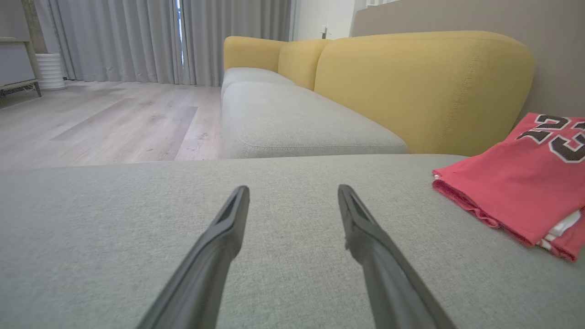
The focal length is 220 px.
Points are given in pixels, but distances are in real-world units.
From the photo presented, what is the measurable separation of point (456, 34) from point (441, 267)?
74.5 centimetres

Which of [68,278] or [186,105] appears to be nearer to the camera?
[68,278]

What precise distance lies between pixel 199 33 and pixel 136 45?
818mm

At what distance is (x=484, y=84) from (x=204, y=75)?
334.8 cm

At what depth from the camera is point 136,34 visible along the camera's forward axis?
9.056ft

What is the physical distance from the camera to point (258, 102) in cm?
83.6

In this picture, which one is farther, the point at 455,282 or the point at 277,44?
the point at 277,44

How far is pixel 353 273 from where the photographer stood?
18.6 cm

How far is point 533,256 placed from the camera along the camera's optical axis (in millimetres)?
227

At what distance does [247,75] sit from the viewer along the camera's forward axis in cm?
171.5

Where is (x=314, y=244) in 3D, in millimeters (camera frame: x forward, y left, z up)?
(209, -21, -66)

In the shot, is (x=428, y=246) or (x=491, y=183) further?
(x=491, y=183)

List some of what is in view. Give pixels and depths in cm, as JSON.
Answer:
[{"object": "yellow backrest", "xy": [425, 91], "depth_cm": 68.7}]

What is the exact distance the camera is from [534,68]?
62.6cm

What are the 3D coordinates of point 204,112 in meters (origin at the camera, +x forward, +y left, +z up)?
(1.974, 0.778, 0.551)

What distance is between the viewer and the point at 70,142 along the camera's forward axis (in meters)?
1.192

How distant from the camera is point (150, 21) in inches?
107.48

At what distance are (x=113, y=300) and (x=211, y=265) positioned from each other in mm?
142
